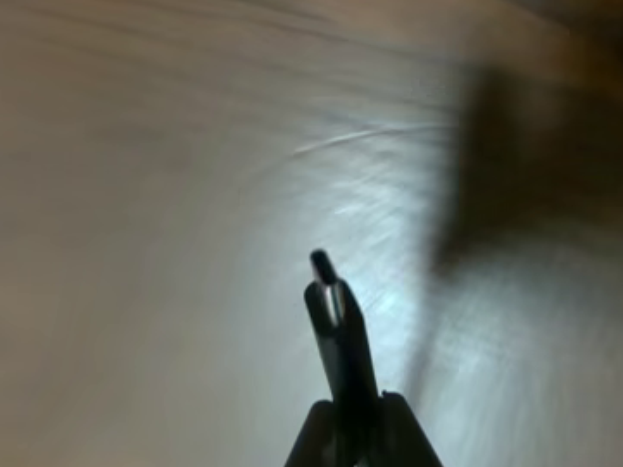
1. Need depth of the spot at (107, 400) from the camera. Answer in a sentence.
The camera is 175 mm from the spot at (107, 400).
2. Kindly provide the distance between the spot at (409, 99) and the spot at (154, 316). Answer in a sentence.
I'd say 90 mm.
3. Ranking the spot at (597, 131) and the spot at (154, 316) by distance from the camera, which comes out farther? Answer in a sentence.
It would be the spot at (154, 316).
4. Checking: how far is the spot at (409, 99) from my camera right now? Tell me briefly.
Looks like 103 mm.
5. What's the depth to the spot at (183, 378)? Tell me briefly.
Looks like 157 mm.
